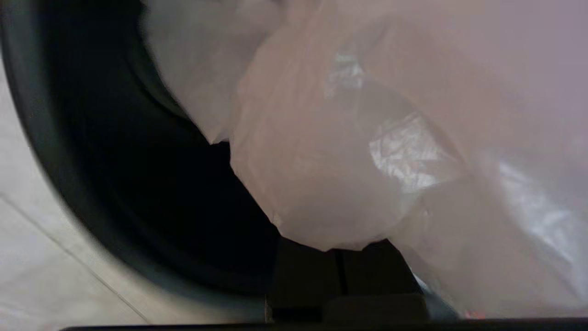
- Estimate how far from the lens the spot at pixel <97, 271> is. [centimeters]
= 39.4
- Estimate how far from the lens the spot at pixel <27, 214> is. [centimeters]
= 33.1
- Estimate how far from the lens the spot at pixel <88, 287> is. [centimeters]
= 39.7
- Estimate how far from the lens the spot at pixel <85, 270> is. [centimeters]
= 38.6
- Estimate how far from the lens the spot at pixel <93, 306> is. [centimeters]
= 41.2
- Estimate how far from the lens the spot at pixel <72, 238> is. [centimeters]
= 36.3
